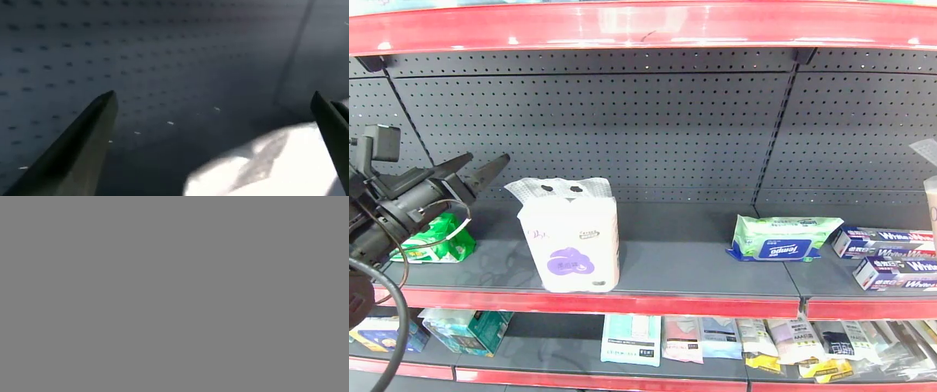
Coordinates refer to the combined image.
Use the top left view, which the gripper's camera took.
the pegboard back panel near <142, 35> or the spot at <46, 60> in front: The spot at <46, 60>.
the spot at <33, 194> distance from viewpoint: 7 cm.
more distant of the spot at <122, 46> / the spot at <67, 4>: The spot at <122, 46>.
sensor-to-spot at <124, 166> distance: 45 cm.
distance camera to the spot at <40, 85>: 37 cm.
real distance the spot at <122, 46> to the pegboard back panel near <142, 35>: 4 cm.
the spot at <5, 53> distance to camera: 33 cm.
